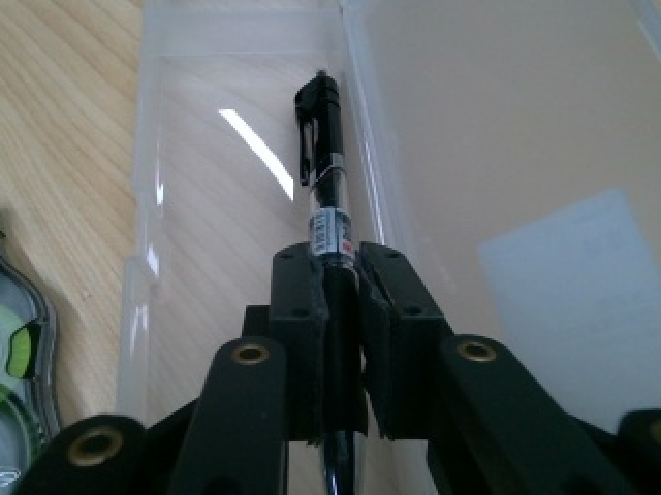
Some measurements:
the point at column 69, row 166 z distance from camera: 14.6 cm
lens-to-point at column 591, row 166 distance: 17.6 cm
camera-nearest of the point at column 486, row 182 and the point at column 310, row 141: the point at column 310, row 141
